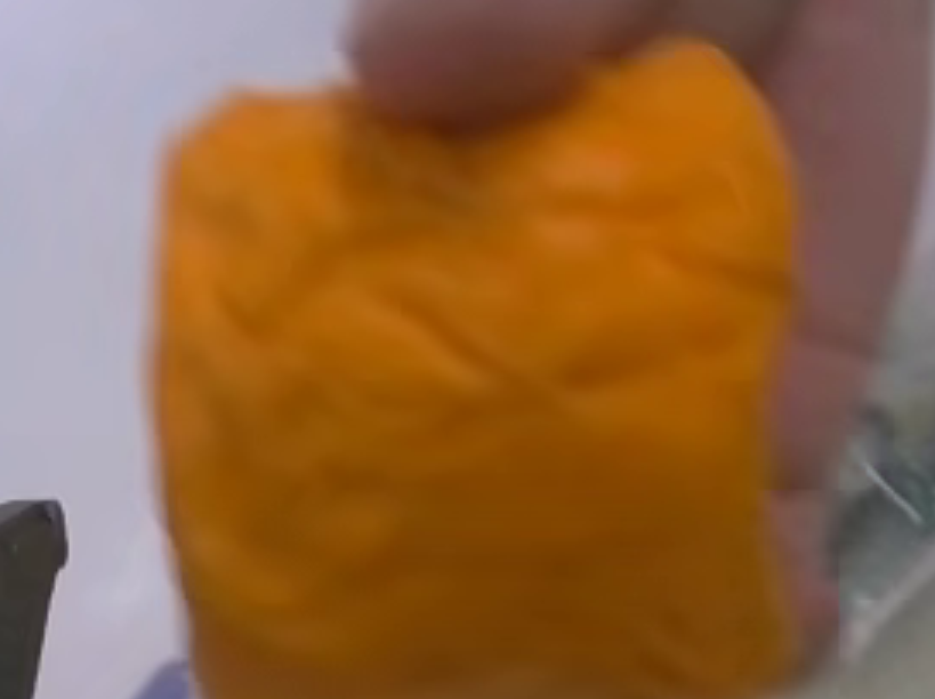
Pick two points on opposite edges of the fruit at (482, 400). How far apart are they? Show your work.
True span ≈ 5.0 cm
Edge pixels: (151, 430), (779, 374)
Span in the image = sqrt((779 - 151)^2 + (430 - 374)^2) = 630 px
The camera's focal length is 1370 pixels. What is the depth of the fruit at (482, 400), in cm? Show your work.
Depth = focal length * true span / span in the image = 1370 * 5.0 / 630 = 10.9 cm
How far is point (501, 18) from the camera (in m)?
0.100
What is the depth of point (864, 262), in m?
0.171
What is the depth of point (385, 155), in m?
0.107
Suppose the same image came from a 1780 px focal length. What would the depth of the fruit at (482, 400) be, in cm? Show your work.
Depth = focal length * true span / span in the image = 1780 * 5.0 / 630 = 14.1 cm
